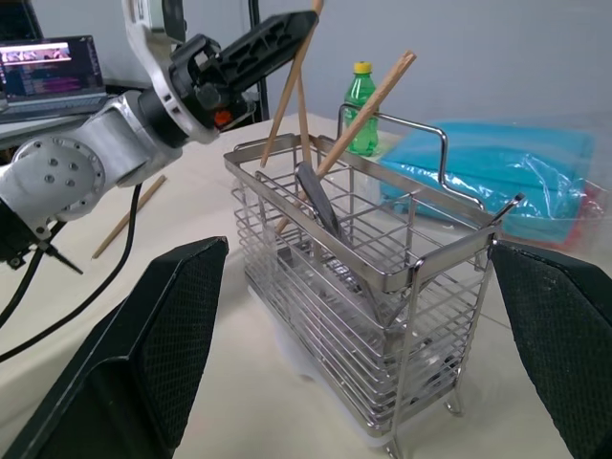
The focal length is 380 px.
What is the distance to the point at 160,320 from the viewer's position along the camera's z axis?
2.48 inches

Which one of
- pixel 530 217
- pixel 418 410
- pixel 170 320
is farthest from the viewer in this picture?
pixel 530 217

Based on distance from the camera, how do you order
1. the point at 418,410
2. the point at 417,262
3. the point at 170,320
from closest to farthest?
the point at 170,320
the point at 417,262
the point at 418,410

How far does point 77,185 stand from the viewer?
25.0 centimetres

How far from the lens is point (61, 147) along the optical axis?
0.798ft

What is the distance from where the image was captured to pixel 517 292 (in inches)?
3.41

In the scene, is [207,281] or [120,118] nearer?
[207,281]

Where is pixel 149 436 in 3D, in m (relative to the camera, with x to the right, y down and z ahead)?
(-0.026, 0.035, 0.063)

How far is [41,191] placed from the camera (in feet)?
0.79

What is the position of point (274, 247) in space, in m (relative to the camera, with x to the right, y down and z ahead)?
(-0.022, 0.015, 0.290)

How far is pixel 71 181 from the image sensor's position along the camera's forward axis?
0.25 m

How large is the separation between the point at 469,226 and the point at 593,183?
32.6cm

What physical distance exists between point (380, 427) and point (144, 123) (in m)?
0.26

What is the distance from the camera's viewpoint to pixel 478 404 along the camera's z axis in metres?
0.26

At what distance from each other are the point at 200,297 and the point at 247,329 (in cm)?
27.0

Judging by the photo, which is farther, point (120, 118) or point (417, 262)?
point (120, 118)

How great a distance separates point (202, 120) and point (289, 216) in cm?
9.7

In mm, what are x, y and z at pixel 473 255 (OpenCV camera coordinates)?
(88, 14, 193)

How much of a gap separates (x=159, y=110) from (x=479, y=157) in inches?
14.03

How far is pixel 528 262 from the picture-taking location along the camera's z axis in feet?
0.27

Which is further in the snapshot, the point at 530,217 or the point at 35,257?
the point at 530,217

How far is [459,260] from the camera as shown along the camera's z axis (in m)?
0.19

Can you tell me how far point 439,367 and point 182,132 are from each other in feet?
0.78
